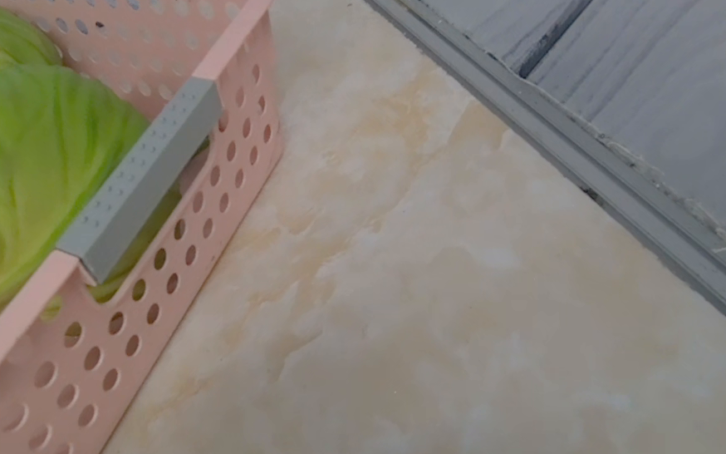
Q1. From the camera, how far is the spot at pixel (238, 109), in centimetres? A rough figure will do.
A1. Maybe 23 centimetres.

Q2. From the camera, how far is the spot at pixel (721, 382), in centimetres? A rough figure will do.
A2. Maybe 20 centimetres.

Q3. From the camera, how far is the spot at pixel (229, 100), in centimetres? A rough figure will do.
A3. Maybe 22 centimetres.

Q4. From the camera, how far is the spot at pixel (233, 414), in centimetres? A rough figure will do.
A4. Maybe 20 centimetres.

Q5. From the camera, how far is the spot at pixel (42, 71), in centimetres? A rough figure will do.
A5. Maybe 19 centimetres.

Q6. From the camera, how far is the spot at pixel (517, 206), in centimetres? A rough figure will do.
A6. Maybe 26 centimetres.

